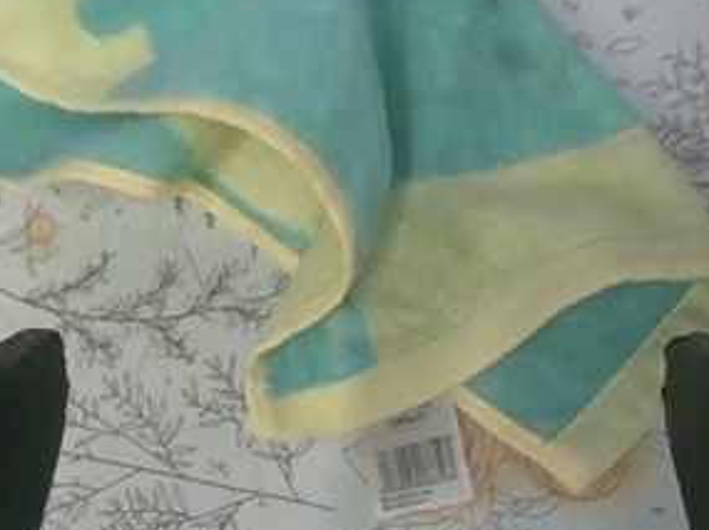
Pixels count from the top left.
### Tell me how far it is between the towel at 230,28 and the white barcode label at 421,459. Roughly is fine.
14 centimeters

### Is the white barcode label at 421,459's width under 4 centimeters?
Yes

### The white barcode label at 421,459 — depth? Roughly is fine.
32 centimeters

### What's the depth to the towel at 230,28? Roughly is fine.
32 centimeters

